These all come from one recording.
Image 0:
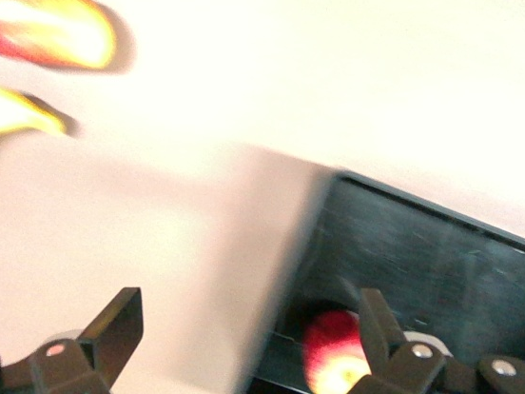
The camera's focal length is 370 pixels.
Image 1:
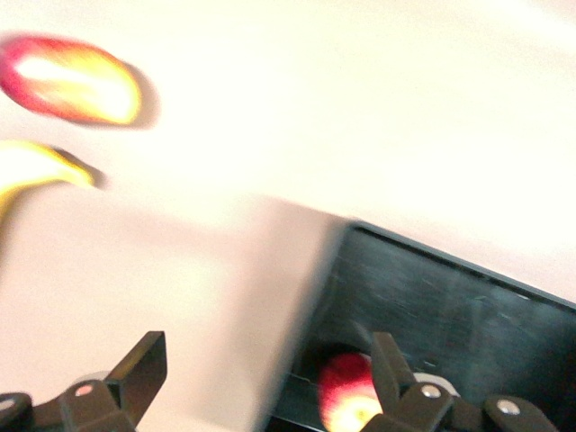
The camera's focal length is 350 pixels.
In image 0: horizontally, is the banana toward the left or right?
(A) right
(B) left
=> (B) left
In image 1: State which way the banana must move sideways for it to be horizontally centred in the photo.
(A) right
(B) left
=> (A) right
